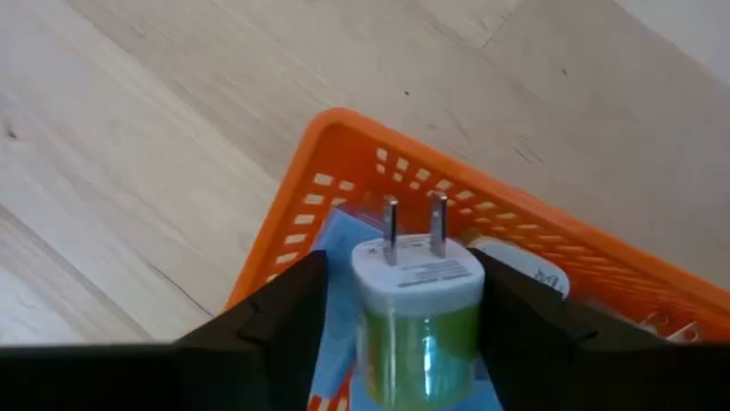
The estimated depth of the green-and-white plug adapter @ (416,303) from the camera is 7.8cm.
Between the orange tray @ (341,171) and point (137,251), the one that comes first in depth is the orange tray @ (341,171).
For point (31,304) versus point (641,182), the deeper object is point (31,304).
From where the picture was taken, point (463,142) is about 15.1cm away.
